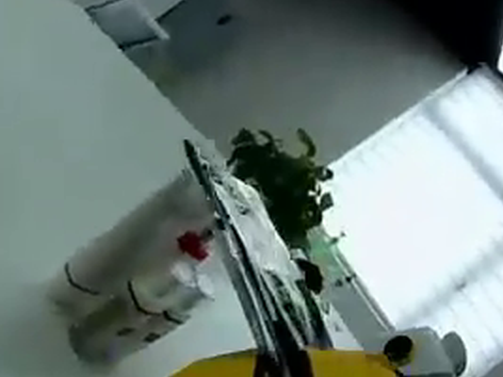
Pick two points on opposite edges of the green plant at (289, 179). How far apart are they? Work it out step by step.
Physical span ≈ 35.4 cm
Endpoints: (254, 132), (321, 221)
Span in pixels = √((321 − 254)² + (221 − 132)²) = 111 px
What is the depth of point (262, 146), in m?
1.18
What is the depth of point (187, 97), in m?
3.29
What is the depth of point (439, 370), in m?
0.25
